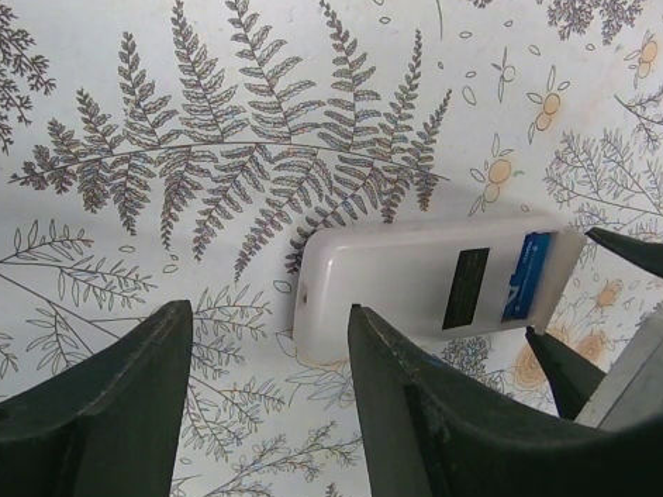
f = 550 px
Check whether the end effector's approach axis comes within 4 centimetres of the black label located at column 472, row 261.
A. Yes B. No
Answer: B.
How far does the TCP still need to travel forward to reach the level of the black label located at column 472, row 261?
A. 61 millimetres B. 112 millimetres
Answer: A.
